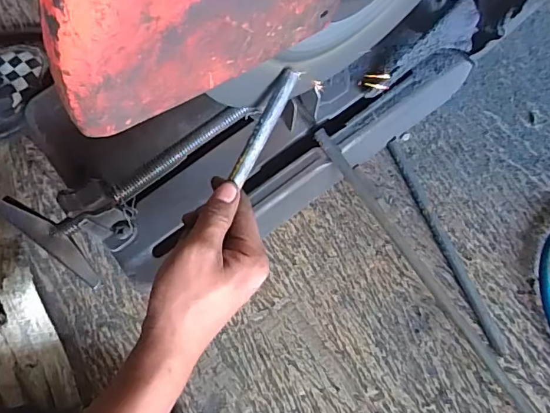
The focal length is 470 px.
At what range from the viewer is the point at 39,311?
48.6cm

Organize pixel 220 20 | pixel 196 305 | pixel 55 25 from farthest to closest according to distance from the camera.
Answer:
1. pixel 196 305
2. pixel 220 20
3. pixel 55 25

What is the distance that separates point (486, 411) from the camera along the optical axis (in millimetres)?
478

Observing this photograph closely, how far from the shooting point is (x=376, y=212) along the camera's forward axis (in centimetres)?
47.1

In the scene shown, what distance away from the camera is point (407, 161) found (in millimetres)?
545

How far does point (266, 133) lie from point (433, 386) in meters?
0.331

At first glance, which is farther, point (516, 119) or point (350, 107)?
point (516, 119)

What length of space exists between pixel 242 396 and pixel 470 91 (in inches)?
17.24

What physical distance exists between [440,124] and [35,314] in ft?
1.623

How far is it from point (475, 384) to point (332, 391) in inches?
5.83

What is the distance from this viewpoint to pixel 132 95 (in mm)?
202

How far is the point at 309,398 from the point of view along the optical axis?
1.598 ft

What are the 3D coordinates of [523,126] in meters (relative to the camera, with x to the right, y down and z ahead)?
(0.294, -0.094, 0.555)

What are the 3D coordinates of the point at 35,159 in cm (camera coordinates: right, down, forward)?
(-28.5, -5.6, 55.7)

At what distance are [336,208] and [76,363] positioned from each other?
0.325 metres

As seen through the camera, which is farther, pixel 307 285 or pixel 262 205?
pixel 307 285

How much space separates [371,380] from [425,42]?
347 mm

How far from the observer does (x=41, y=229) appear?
42.3 centimetres

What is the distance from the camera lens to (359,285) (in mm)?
512

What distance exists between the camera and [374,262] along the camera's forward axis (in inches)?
20.39

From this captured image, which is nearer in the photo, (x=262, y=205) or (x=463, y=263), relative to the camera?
(x=262, y=205)

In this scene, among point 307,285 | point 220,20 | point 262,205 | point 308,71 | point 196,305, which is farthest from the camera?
point 307,285

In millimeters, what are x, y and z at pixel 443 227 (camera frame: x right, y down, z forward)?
(188, 23, 525)
